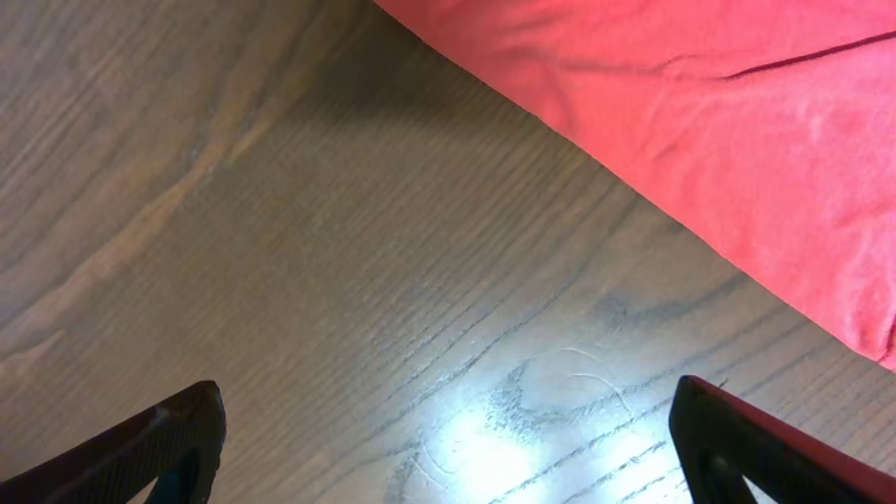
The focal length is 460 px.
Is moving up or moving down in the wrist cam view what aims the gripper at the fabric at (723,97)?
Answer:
Up.
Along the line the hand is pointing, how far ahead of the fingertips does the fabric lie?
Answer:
15.1 cm.
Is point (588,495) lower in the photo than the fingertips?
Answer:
Yes.
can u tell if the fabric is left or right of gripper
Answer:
Right.
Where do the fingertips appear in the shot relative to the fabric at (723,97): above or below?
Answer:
Below.
